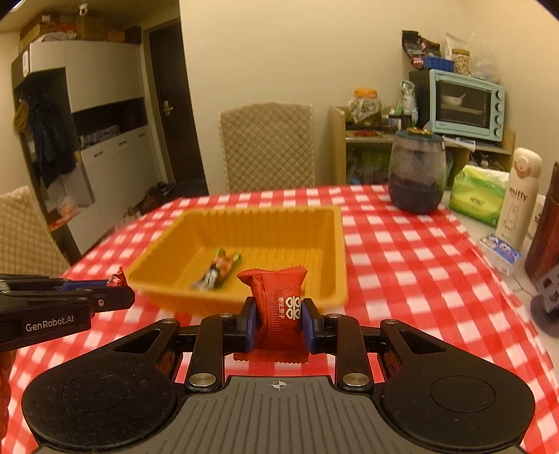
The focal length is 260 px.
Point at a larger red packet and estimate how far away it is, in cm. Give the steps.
Location: (276, 290)
Edge pixels: (271, 271), (271, 361)
Apparent size = 361 - 271 = 90 px
Physical size ≈ 4.9 cm
Depth = focal length * physical size / apparent size = 260 * 4.9 / 90 = 14.2 cm
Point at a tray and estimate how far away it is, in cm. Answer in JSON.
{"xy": [270, 238], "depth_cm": 43.0}
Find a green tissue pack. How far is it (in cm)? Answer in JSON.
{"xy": [478, 189], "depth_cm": 43.4}
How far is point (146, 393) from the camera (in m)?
0.047
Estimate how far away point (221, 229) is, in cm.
44.4
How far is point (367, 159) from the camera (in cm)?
130.7
